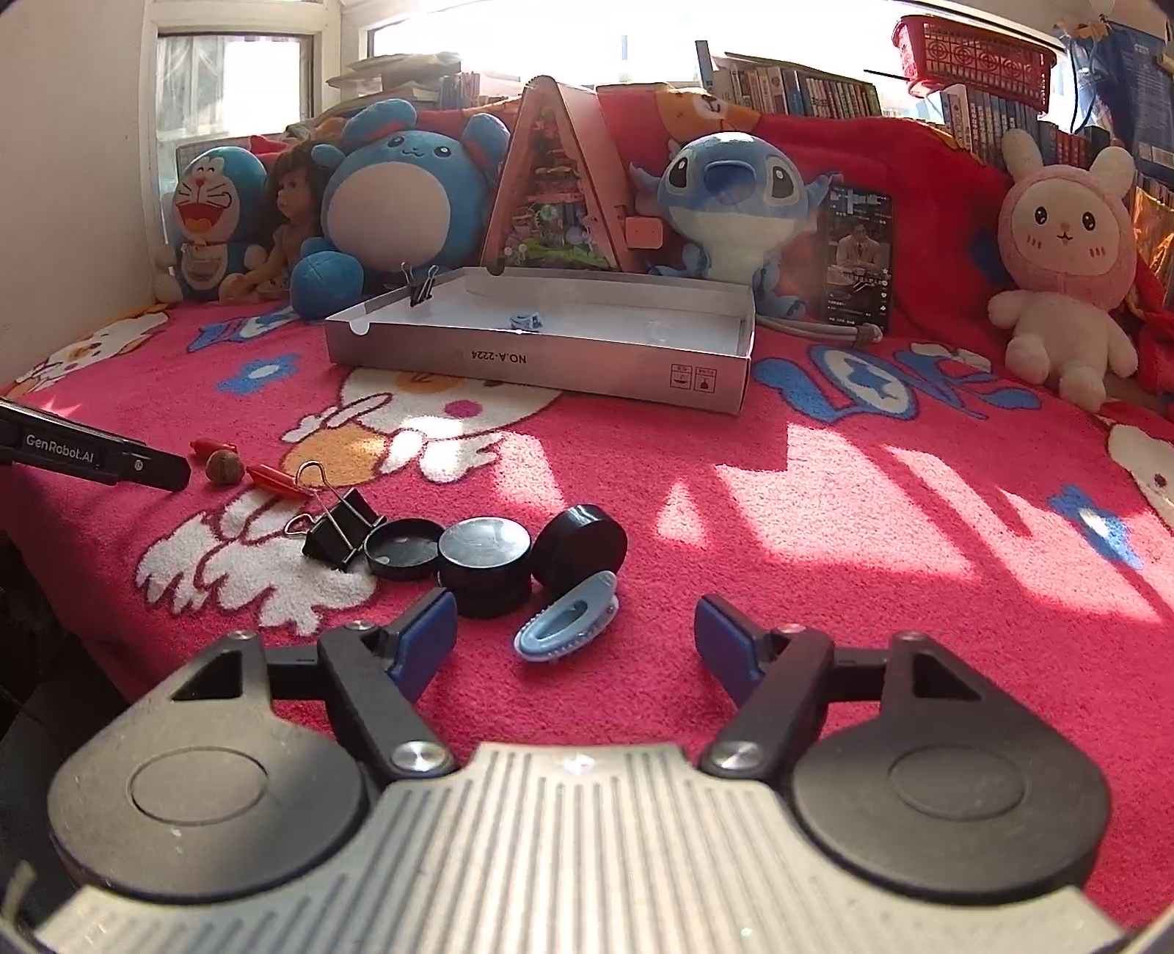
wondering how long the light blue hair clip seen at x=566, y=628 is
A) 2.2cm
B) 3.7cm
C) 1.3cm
B)
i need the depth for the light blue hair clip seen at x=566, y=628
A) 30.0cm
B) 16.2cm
B)
